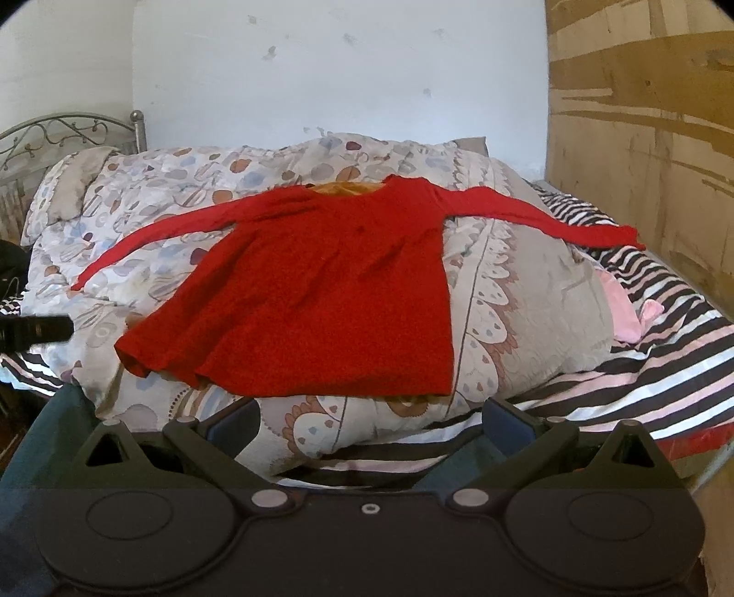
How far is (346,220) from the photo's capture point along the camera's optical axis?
1.667ft

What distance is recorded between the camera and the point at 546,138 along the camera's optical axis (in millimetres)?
1336

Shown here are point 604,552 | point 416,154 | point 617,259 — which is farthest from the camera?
point 416,154

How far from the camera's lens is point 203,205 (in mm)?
674

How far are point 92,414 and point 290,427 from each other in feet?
0.772

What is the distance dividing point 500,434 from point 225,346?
25.3cm

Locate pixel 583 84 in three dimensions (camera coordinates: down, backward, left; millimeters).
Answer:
(-864, -874, -796)

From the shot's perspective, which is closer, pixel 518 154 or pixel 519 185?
pixel 519 185

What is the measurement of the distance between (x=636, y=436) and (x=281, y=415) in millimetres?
227

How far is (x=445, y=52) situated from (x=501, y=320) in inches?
60.68

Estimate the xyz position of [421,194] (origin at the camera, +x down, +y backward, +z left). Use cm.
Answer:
(-21.9, -59.1, -9.2)

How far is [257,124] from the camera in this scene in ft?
4.873

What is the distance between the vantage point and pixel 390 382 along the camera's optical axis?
0.780ft

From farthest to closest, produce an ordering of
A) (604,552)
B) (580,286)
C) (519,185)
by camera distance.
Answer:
1. (519,185)
2. (580,286)
3. (604,552)

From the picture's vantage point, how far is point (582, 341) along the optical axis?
27.0 centimetres

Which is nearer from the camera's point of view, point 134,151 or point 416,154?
point 416,154

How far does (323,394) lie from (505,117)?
161.1 cm

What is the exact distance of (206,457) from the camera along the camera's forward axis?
68mm

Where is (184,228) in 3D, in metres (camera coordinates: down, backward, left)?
(-0.165, -0.565, 0.351)

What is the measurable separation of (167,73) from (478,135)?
1.743 m

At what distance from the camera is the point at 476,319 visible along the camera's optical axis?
280mm

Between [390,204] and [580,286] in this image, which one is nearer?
[580,286]

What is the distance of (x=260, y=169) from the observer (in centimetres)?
74.7
